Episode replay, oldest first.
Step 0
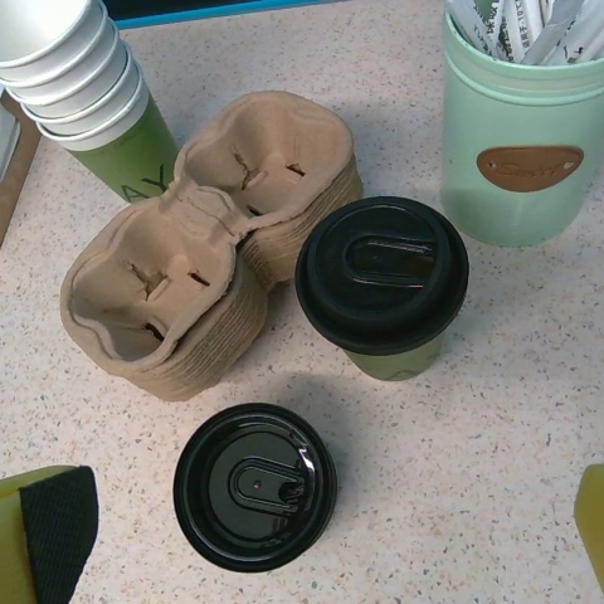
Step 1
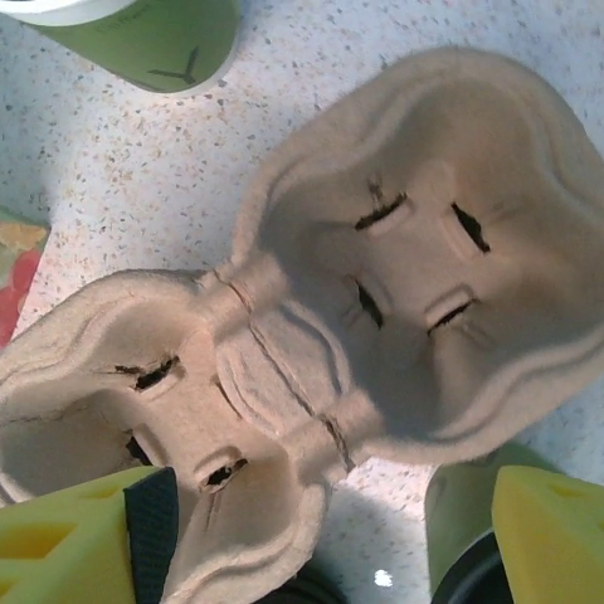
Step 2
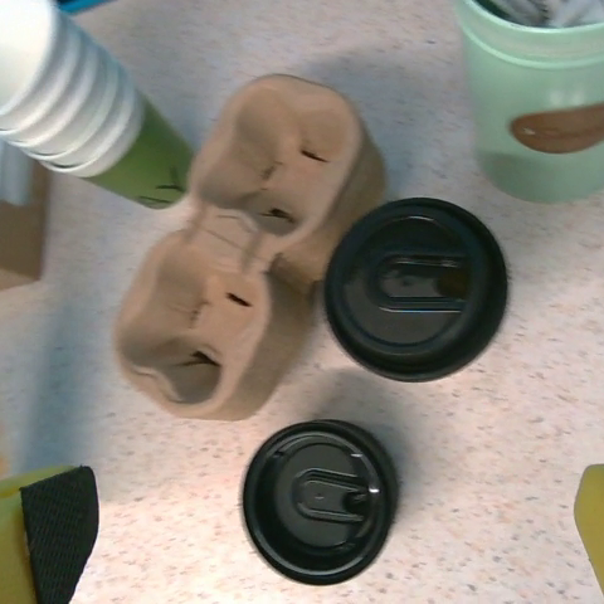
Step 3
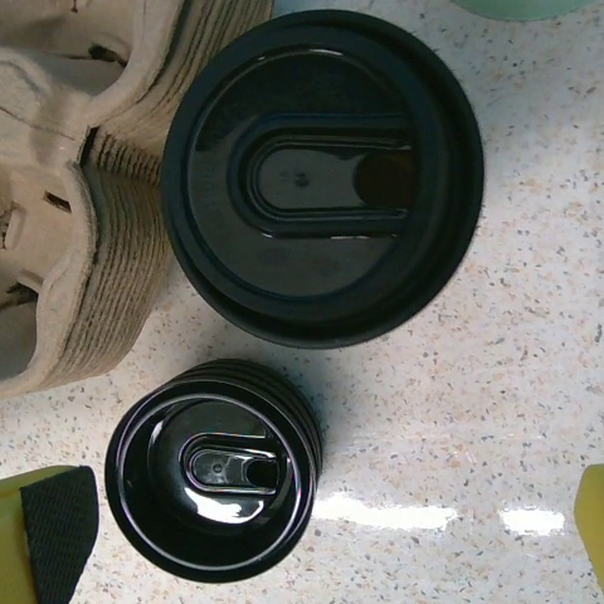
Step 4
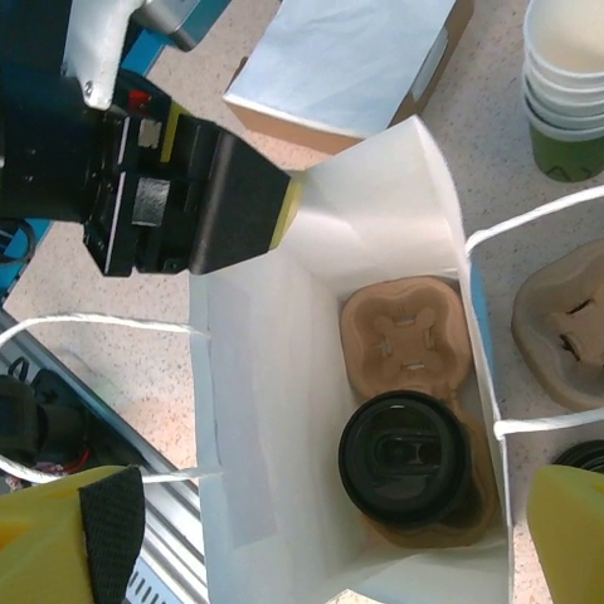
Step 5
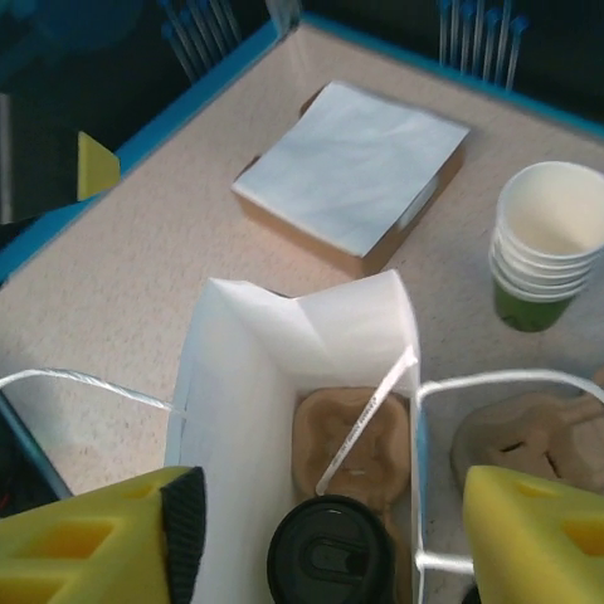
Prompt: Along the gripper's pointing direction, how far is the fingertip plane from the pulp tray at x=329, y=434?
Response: 30.6 cm

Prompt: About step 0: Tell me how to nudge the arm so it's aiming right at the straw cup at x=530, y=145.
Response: right 11.3 cm, then up 3.2 cm

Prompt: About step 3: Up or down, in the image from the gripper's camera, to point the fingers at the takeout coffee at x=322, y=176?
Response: up

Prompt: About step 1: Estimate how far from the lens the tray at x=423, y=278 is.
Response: 18.0 cm

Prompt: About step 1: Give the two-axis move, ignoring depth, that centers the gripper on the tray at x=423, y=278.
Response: right 3.4 cm, then up 0.2 cm

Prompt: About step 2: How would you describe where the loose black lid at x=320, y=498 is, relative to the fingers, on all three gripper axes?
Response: left 0.4 cm, then down 16.1 cm, then forward 14.5 cm

